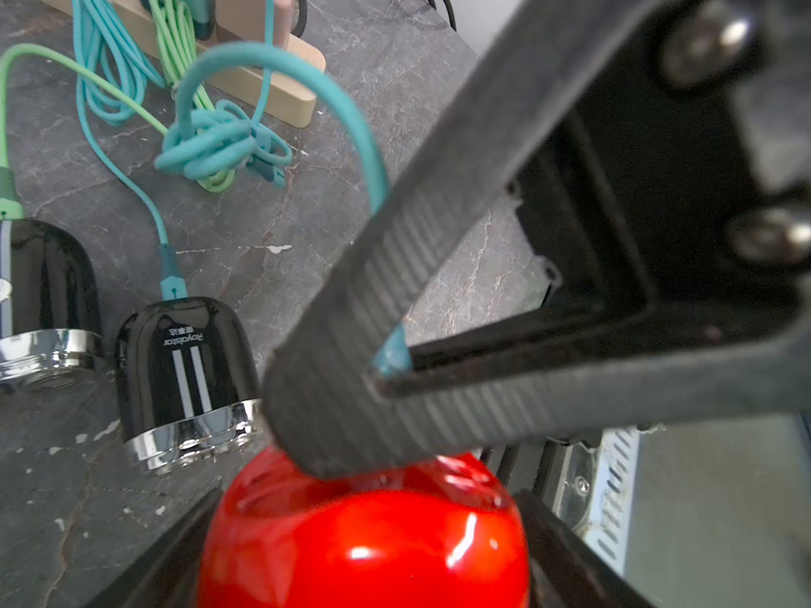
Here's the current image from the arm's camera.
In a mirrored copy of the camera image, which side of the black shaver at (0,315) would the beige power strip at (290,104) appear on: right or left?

left

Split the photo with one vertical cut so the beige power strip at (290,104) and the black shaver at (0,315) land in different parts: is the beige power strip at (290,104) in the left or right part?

right

